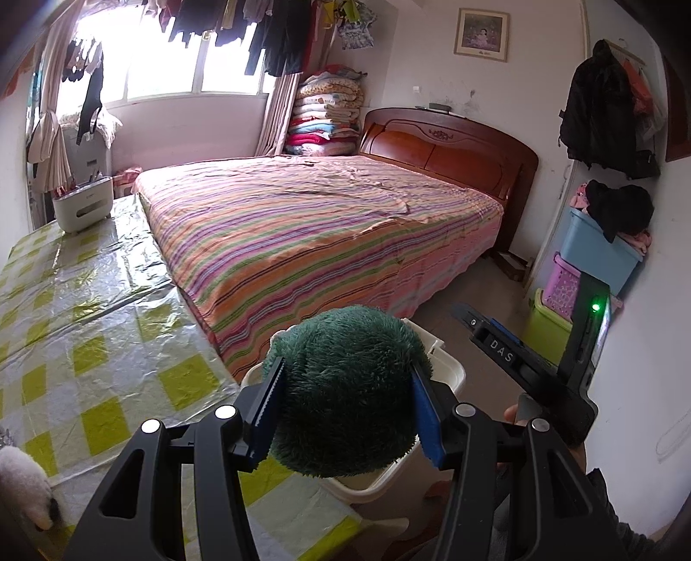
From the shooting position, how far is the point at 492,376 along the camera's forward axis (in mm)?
905

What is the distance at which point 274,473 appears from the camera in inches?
6.80

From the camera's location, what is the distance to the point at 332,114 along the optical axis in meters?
2.209

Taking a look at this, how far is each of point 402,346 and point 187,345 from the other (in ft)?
0.862

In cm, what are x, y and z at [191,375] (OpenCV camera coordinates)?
(-16.1, 8.6, 23.5)

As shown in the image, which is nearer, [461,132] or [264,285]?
[264,285]

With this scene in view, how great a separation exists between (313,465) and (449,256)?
107.2cm

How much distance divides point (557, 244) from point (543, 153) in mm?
1038

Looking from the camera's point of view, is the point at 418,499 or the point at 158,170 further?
the point at 158,170

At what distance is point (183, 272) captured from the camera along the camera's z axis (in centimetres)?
43.1

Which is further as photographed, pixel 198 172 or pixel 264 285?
pixel 198 172

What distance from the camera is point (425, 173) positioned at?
2.007m

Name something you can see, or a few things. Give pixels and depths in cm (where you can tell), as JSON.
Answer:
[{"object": "fuzzy dark green plush toy", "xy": [346, 389], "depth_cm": 9.5}, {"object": "yellow-checked plastic cloth", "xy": [87, 311]}, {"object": "white plush", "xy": [22, 483]}, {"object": "striped bed", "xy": [324, 229], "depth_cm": 57.7}, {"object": "white box", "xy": [82, 207]}, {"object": "cream plastic trash bin", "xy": [449, 376], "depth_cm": 30.3}]

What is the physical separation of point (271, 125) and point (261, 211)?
8.335ft

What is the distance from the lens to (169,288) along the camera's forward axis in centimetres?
34.1

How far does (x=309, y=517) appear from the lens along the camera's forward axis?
0.479ft

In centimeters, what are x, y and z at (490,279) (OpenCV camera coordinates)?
(99.3, -9.4, 162.8)

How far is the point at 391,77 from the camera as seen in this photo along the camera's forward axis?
1.967 m
